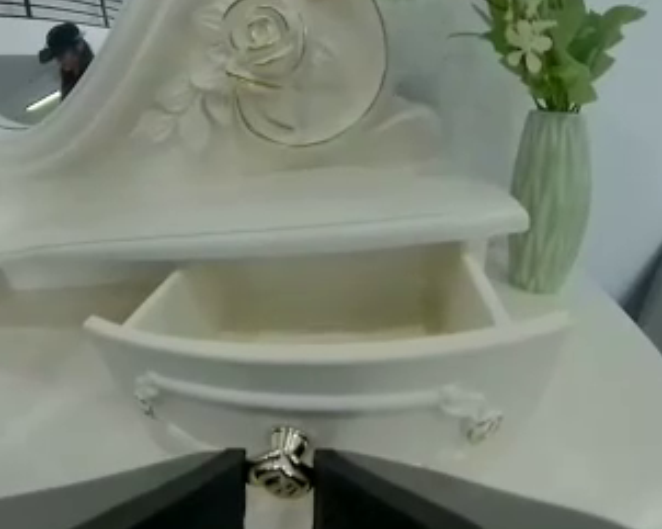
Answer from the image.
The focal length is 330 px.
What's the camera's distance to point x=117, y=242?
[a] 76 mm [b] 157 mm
b

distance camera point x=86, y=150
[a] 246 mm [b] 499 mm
a

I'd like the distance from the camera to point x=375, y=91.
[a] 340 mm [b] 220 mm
b

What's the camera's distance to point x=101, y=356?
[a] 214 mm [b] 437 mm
a

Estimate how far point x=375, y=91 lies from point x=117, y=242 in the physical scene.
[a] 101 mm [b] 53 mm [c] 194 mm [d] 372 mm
c

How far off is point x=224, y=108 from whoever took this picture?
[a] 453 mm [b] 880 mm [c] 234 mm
c

